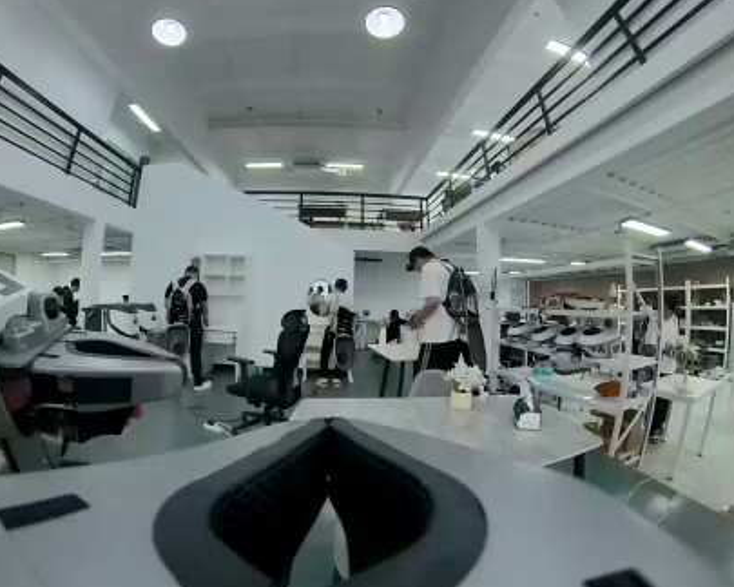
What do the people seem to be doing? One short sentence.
People wearing backpacks are standing and working at desks and tables in a large room.
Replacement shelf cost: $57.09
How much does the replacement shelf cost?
$57.09
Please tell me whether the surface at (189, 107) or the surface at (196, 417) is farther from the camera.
surface at (189, 107)
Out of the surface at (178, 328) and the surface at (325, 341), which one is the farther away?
surface at (325, 341)
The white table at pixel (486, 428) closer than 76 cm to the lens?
nope
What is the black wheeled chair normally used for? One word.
Sitting
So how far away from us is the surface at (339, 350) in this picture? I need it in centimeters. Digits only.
418
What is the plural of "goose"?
Geese
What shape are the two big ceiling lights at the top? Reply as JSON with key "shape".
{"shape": "round"}
